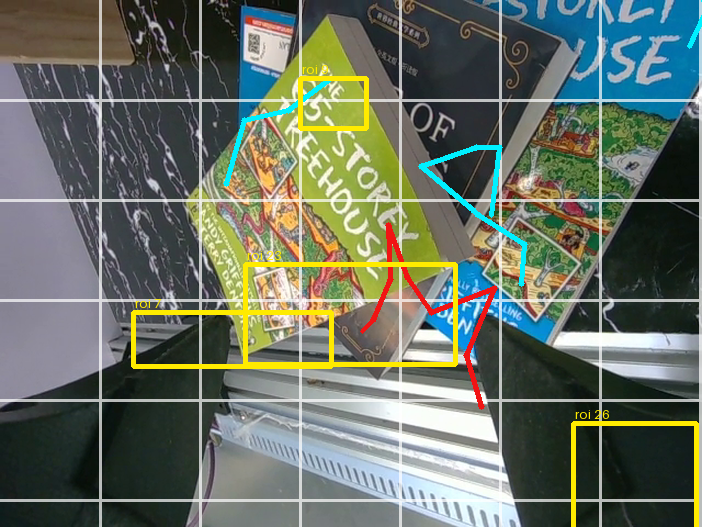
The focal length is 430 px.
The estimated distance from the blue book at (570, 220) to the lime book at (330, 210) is 116 millimeters.
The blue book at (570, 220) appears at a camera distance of 193 millimeters.
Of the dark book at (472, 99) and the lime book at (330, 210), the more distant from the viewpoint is the lime book.
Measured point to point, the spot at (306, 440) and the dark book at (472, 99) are 384 millimeters apart.
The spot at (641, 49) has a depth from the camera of 160 millimeters.
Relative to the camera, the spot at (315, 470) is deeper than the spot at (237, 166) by 184 millimeters.
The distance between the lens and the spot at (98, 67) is 488 millimeters.
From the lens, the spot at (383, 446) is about 369 millimeters away.
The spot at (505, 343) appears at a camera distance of 118 millimeters.
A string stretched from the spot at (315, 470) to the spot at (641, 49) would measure 449 millimeters.
